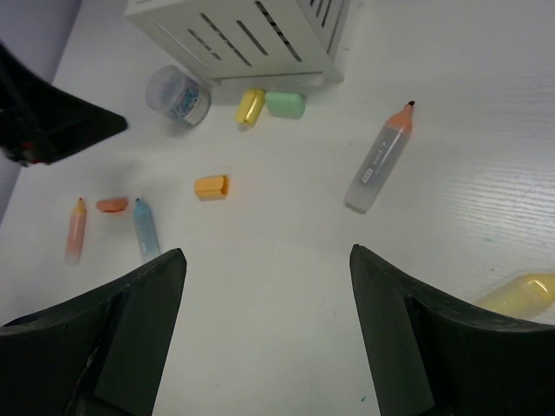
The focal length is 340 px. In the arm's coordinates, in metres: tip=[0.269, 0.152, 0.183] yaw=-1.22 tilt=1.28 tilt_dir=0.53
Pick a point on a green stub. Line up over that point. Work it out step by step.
Green stub: pixel (284, 104)
Spot straight below the gripper: (373, 293)
Error right in the image ≈ -0.064 m
Error up in the image ≈ 0.192 m
Image right, in the arm's axes = (cos(yaw), sin(yaw)) = (cos(-1.22), sin(-1.22)) = (0.344, -0.939)
Image up, in the arm's axes = (-sin(yaw), cos(yaw)) = (0.939, 0.344)
Move = error right · image right + error up · image up = -0.064 · (0.344, -0.939) + 0.192 · (0.939, 0.344) = (0.158, 0.126) m
New position = tip + move = (0.269, 0.152) + (0.158, 0.126) = (0.427, 0.278) m
Distance to move = √(0.158² + 0.126²) = 0.202 m
Lined up to begin with (within 0.02 m)? 0.202 ≥ 0.02, so no
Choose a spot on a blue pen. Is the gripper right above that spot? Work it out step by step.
Blue pen: pixel (143, 221)
Spot straight below the gripper: (373, 293)
Error right in the image ≈ -0.272 m
Error up in the image ≈ 0.105 m
Image right, in the arm's axes = (cos(yaw), sin(yaw)) = (cos(-1.22), sin(-1.22)) = (0.344, -0.939)
Image up, in the arm's axes = (-sin(yaw), cos(yaw)) = (0.939, 0.344)
Move = error right · image right + error up · image up = -0.272 · (0.344, -0.939) + 0.105 · (0.939, 0.344) = (0.005, 0.292) m
New position = tip + move = (0.269, 0.152) + (0.005, 0.292) = (0.274, 0.444) m
Distance to move = √(0.005² + 0.292²) = 0.292 m
Lined up (within 0.02 m)? 0.292 ≥ 0.02, so no
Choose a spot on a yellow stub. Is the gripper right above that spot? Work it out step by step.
Yellow stub: pixel (251, 104)
Spot straight below the gripper: (373, 293)
Error right in the image ≈ -0.106 m
Error up in the image ≈ 0.209 m
Image right, in the arm's axes = (cos(yaw), sin(yaw)) = (cos(-1.22), sin(-1.22)) = (0.344, -0.939)
Image up, in the arm's axes = (-sin(yaw), cos(yaw)) = (0.939, 0.344)
Move = error right · image right + error up · image up = -0.106 · (0.344, -0.939) + 0.209 · (0.939, 0.344) = (0.160, 0.171) m
New position = tip + move = (0.269, 0.152) + (0.160, 0.171) = (0.429, 0.323) m
Distance to move = √(0.160² + 0.171²) = 0.234 m
Lined up (within 0.02 m)? 0.234 ≥ 0.02, so no
